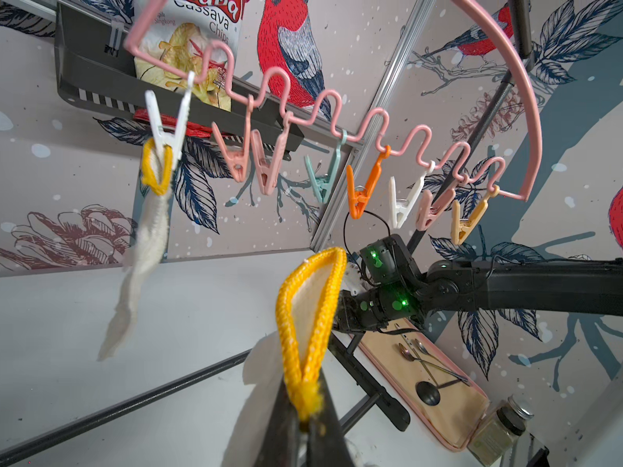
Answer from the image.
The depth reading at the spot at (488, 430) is 21 inches.
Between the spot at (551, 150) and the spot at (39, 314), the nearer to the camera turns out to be the spot at (39, 314).
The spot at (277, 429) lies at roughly 3 inches from the camera.
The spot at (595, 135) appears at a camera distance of 23 inches.
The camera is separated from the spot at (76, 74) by 11 inches.
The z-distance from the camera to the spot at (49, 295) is 17 inches.
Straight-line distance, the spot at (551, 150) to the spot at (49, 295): 42 inches.
